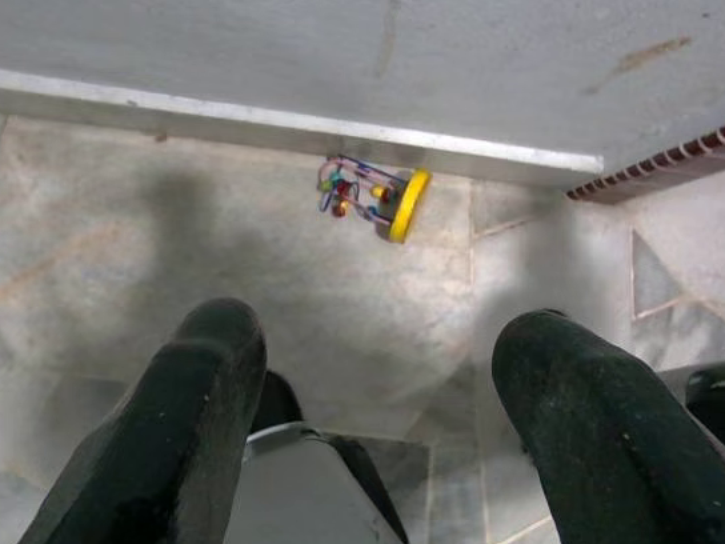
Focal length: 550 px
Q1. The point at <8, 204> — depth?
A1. It's about 60.3cm away.

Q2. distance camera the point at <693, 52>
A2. 37.5cm.

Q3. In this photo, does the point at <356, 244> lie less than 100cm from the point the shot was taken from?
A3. yes

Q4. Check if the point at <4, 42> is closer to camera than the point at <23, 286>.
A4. yes

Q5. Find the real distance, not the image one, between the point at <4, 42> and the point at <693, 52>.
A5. My estimate is 53.5cm.

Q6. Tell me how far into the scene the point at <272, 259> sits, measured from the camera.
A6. It's about 63.5cm away.

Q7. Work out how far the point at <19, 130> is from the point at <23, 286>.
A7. Roughly 17.8cm.

